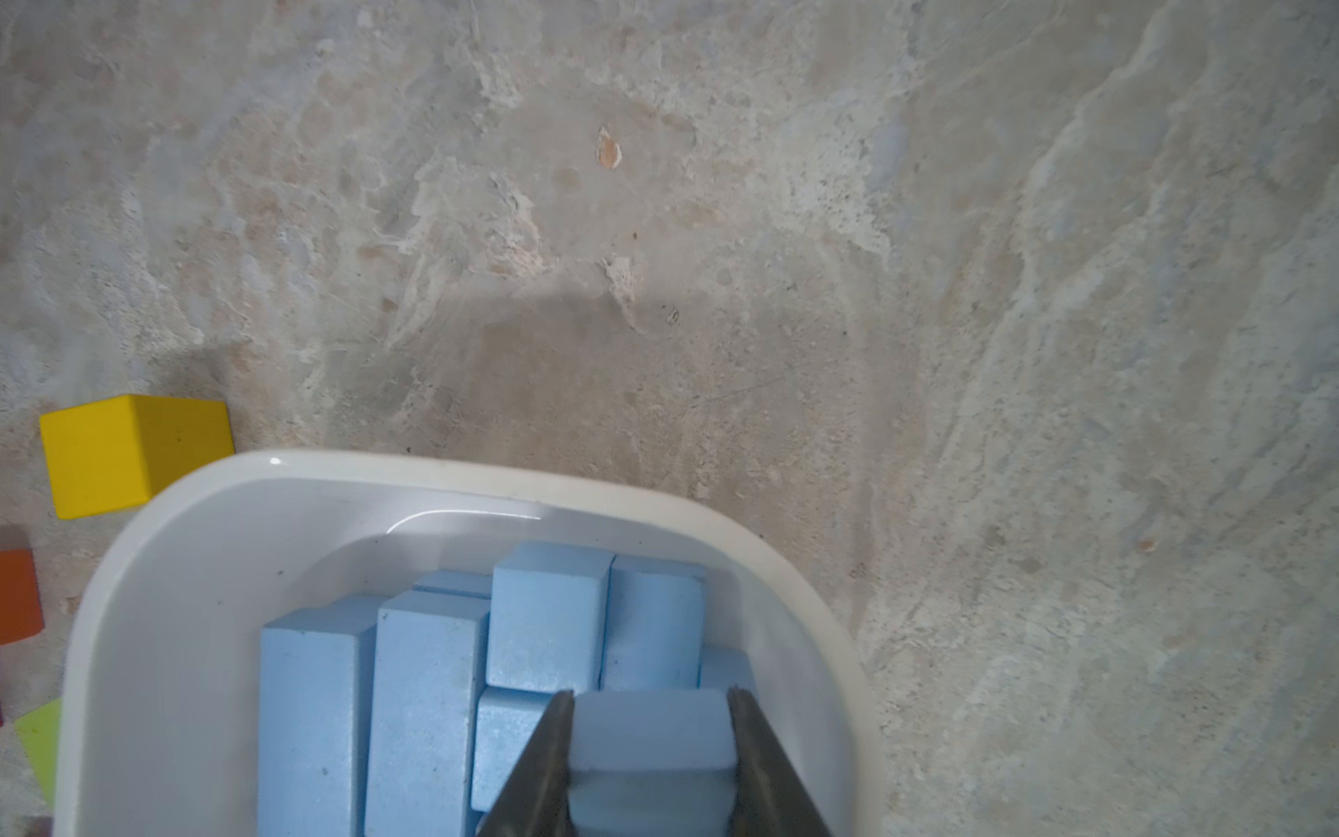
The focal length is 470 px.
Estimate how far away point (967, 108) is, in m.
0.146
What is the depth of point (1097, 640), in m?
0.145
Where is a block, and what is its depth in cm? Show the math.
Location: (551, 582)
Edges: (492, 612), (604, 624)
Apparent size = sqrt((604 - 492)^2 + (624 - 612)^2) = 113 px
Real size: about 3.1 cm
Distance = focal length * real size / apparent size = 470 * 3.1 / 113 = 12.9 cm
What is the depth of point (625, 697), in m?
0.083
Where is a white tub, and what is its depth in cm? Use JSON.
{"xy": [281, 530], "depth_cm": 12.8}
